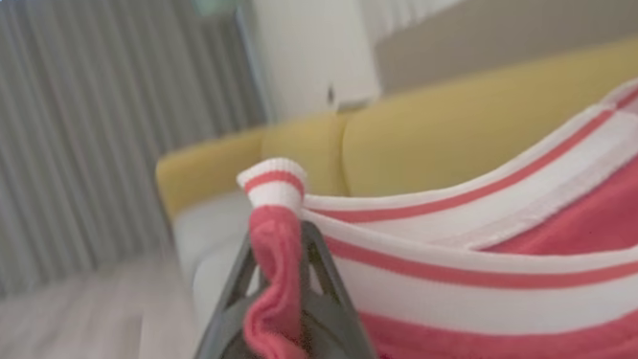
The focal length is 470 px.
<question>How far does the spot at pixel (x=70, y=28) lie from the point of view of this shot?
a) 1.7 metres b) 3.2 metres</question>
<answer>b</answer>
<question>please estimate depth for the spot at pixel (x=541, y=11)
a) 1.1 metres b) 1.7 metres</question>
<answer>a</answer>
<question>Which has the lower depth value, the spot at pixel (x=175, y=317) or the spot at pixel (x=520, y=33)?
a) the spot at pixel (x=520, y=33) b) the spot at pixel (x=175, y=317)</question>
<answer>a</answer>
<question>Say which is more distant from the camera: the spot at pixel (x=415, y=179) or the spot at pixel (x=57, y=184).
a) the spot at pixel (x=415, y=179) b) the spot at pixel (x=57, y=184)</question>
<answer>b</answer>
